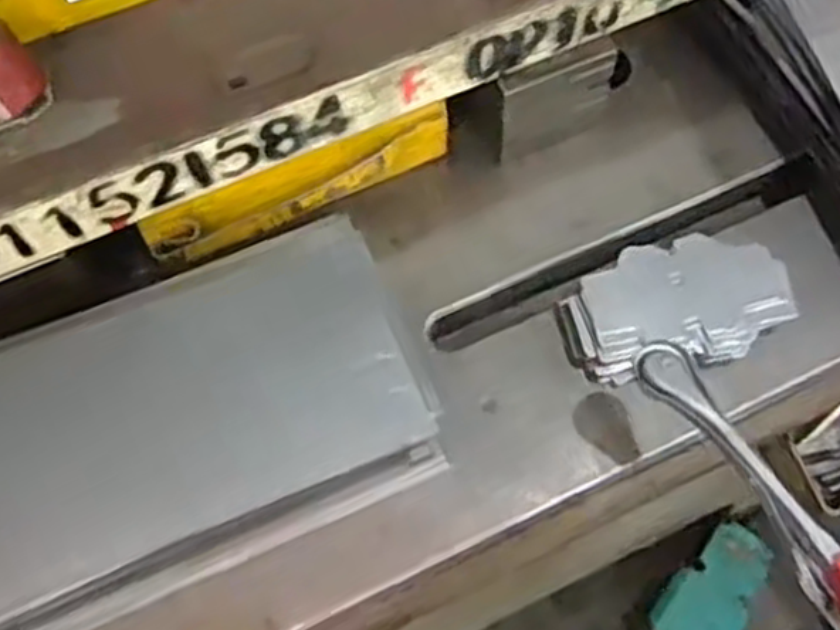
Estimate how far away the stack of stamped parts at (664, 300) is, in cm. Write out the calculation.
Edges: (561, 333), (791, 280)
Physical span ≈ 13.6 cm
Span in the image = sqrt((791 - 561)^2 + (333 - 280)^2) = 236 px
Focal length ≈ 1010 px
Distance from the camera = focal length * physical span / span in the image = 1010 * 13.6 / 236 = 58.2 cm
